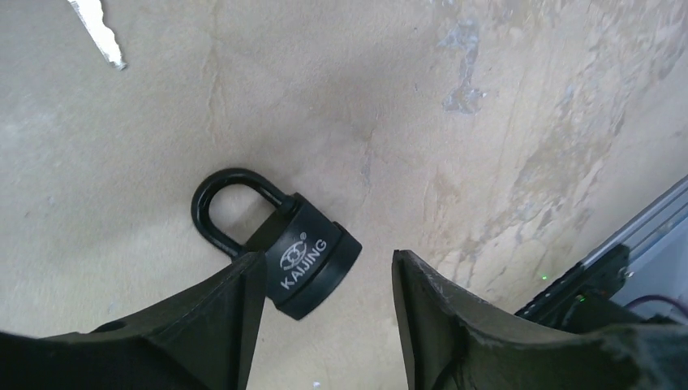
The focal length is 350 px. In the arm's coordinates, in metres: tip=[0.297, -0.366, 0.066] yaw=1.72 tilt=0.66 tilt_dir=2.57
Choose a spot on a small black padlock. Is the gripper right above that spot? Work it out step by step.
Small black padlock: pixel (311, 249)
Spot straight below the gripper: (302, 226)
Error right in the image ≈ 0.004 m
Error up in the image ≈ -0.013 m
Image right, in the arm's axes = (cos(yaw), sin(yaw)) = (cos(1.72), sin(1.72)) = (-0.149, 0.989)
Image up, in the arm's axes = (-sin(yaw), cos(yaw)) = (-0.989, -0.149)
Move = error right × image right + error up × image up = 0.004 × (-0.149, 0.989) + (-0.013) × (-0.989, -0.149) = (0.012, 0.006) m
Goal = tip + move = (0.297, -0.366) + (0.012, 0.006) = (0.309, -0.360) m
Distance to move = √(0.012² + 0.006²) = 0.013 m
Lined up (within 0.02 m)? 0.013 < 0.02, so yes
